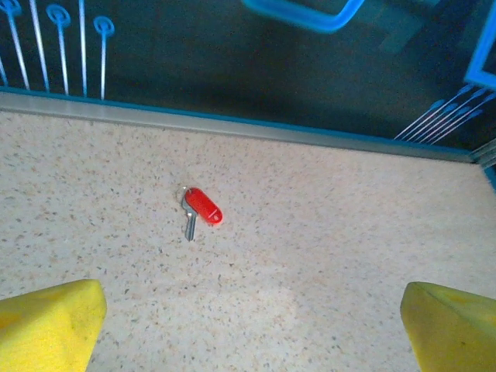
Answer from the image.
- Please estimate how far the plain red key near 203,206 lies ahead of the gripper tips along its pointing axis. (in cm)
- 21.1 cm
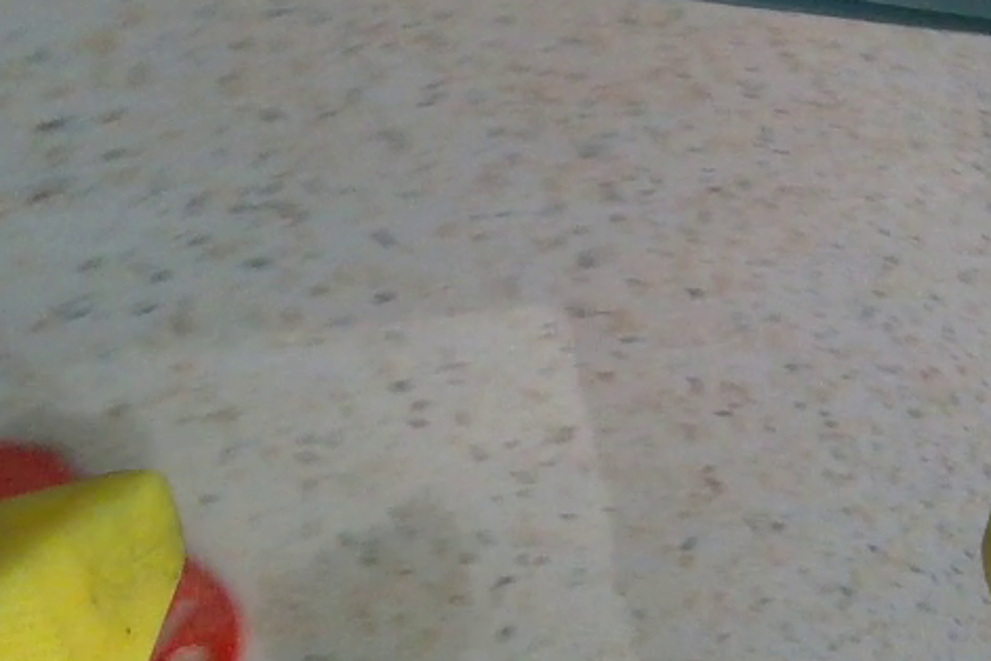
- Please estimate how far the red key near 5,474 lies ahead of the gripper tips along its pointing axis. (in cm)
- 1.0 cm
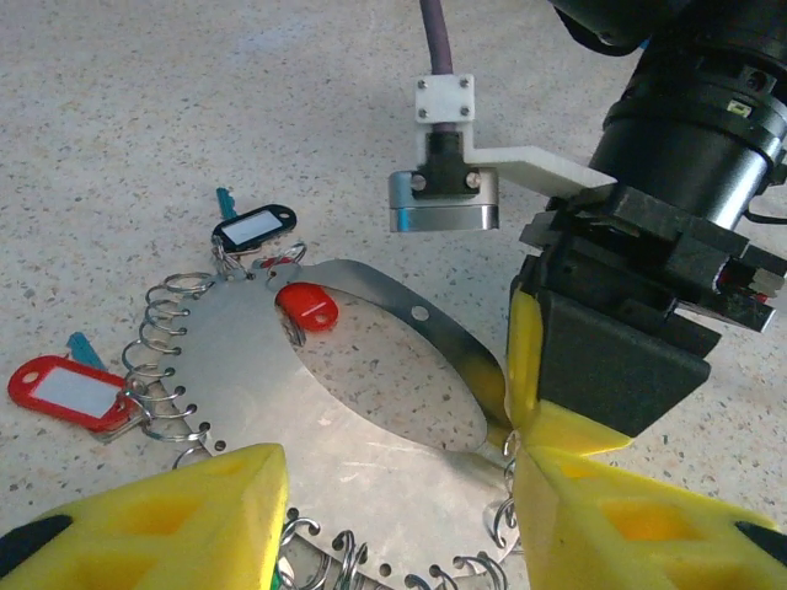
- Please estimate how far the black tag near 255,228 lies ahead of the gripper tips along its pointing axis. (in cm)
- 17.8 cm
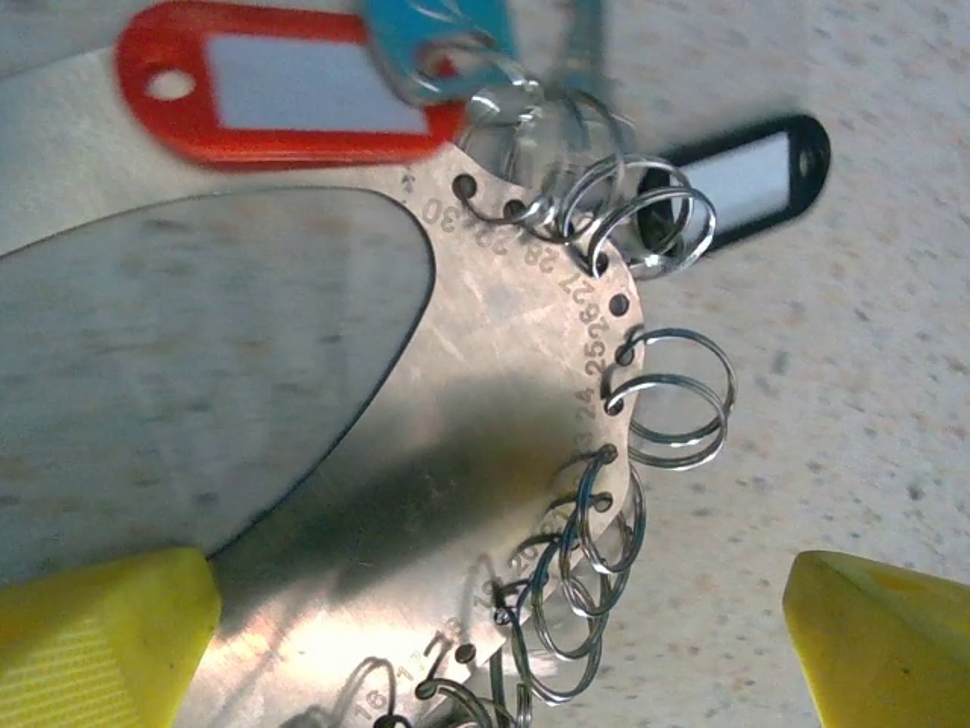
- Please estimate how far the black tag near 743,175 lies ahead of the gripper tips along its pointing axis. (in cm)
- 5.6 cm
